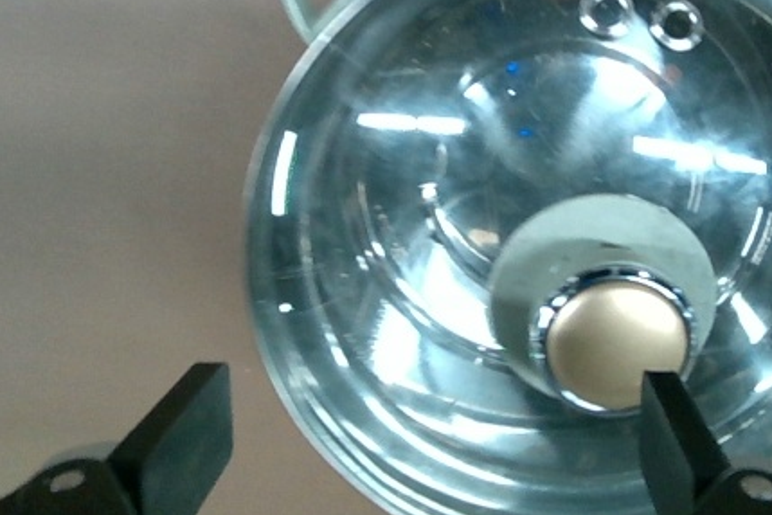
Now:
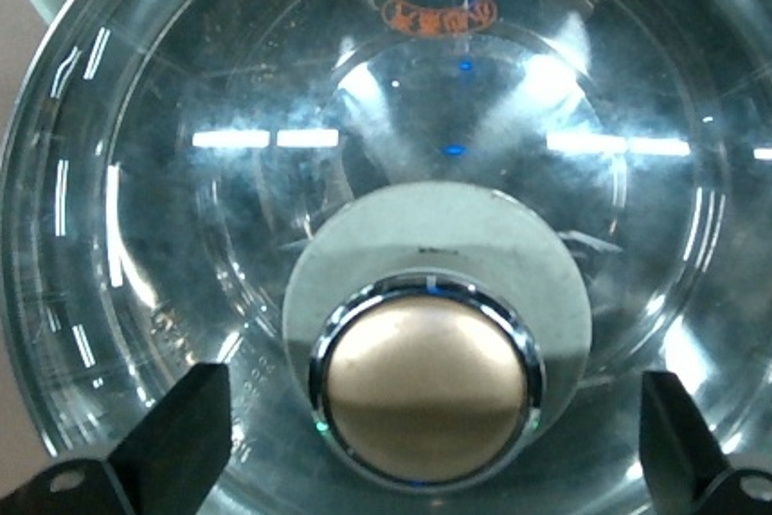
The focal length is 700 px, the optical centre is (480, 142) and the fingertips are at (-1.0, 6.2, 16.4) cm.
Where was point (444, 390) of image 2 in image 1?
[636, 348]
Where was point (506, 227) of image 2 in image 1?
[667, 234]
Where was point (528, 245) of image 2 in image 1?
[681, 249]
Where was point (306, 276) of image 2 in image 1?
[517, 255]
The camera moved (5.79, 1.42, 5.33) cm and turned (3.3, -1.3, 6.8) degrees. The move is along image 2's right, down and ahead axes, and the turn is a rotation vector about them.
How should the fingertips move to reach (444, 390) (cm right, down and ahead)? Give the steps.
In image 1: (636, 348)
Lens distortion: small
With the camera's turn undone = (636, 348) rotated by (-3.3, 1.3, -6.8) degrees = (682, 372)
Disparity in x = 682 - 444 = 238 px
Pixels from centre = 682 - 480 = 202 px
Depth = (focal length * move right - pixels from centre * move ahead) / disparity = (700 * 5.79 - 202 * 5.33) / 238 = (4053 - 1076.66) / 238 = 2976.34 / 238 = 12.5 cm
Right of the camera = (x - centre x) * depth / focal length = (444 - 480) * 12.5 / 700 = -0.6 cm
Down from the camera = (y - centre y) * depth / focal length = (390 - 142) * 12.5 / 700 = 4.4 cm
Offset = (right, down, depth) - fingertips = (-0.6, 4.4, 12.5) - (-1.0, 6.2, 16.4) = (0.4, -1.8, -3.9) cm
Would the fingertips close on that exact spot? no
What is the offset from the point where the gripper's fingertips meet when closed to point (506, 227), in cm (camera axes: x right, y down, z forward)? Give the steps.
In image 1: (667, 234)
Lens distortion: small
With the camera's turn undone = (667, 234) rotated by (-3.3, 1.3, -6.8) degrees = (698, 252)
Disparity in x = 698 - 506 = 192 px
Pixels from centre = 698 - 480 = 218 px
Depth = (focal length * move right - pixels from centre * move ahead) / disparity = (700 * 5.79 - 218 * 5.33) / 192 = (4053 - 1161.94) / 192 = 2891.06 / 192 = 15.1 cm
Right of the camera = (x - centre x) * depth / focal length = (506 - 480) * 15.1 / 700 = 0.6 cm
Down from the camera = (y - centre y) * depth / focal length = (227 - 142) * 15.1 / 700 = 1.8 cm
Offset = (right, down, depth) - fingertips = (0.6, 1.8, 15.1) - (-1.0, 6.2, 16.4) = (1.6, -4.4, -1.3) cm
Would the fingertips close on that exact spot? no
